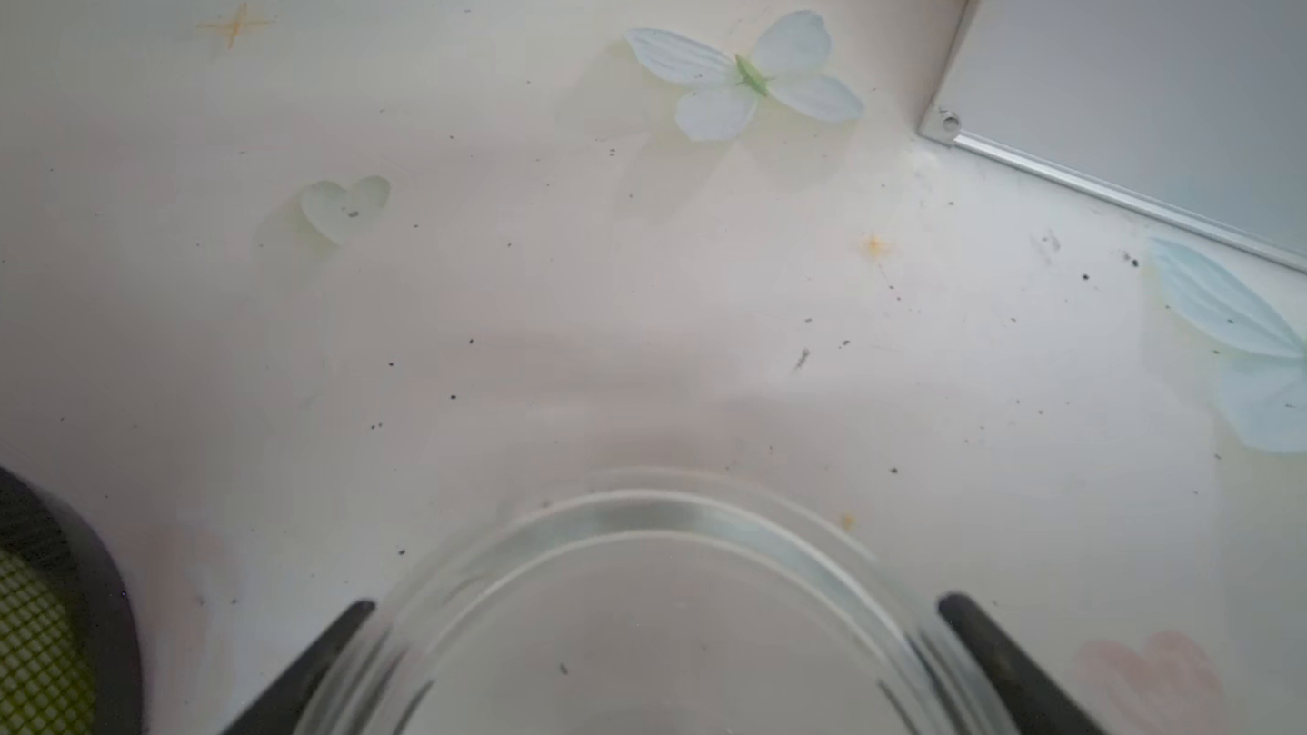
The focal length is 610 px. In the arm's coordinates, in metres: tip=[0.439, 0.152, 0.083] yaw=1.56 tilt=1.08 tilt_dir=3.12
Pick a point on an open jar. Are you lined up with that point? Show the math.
Open jar: pixel (648, 700)
Spot straight below the gripper: (652, 673)
Gap right in the picture ~ -0.001 m
Gap up in the picture ~ -0.006 m
Picture right, in the arm's axes = (cos(yaw), sin(yaw)) = (cos(1.56), sin(1.56)) = (0.011, 1.000)
Picture up, in the arm's axes = (-sin(yaw), cos(yaw)) = (-1.000, 0.011)
Move = gap right * picture right + gap up * picture up = -0.001 * (0.011, 1.000) + (-0.006) * (-1.000, 0.011) = (0.006, -0.001) m
Goal = tip + move = (0.439, 0.152) + (0.006, -0.001) = (0.445, 0.151) m
Length of the move = sqrt(0.006**2 + (-0.001)**2) = 0.006 m
Lined up (within 0.02 m)? 0.006 < 0.02, so yes
